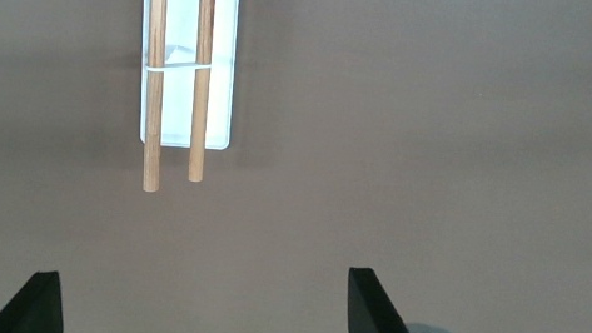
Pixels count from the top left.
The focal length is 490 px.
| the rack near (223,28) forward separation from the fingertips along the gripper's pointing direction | 0.397 meters |
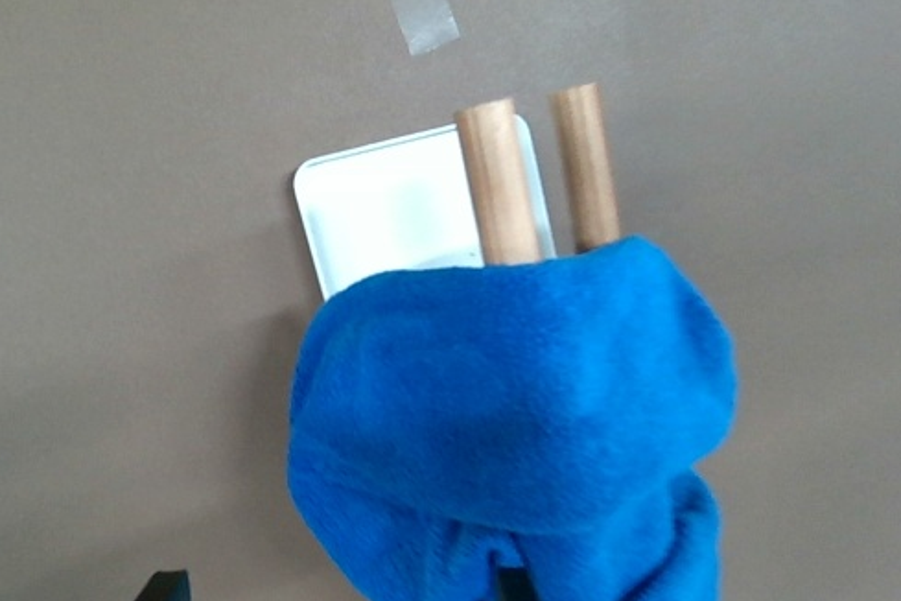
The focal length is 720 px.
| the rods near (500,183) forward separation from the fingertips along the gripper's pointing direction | 0.021 meters |
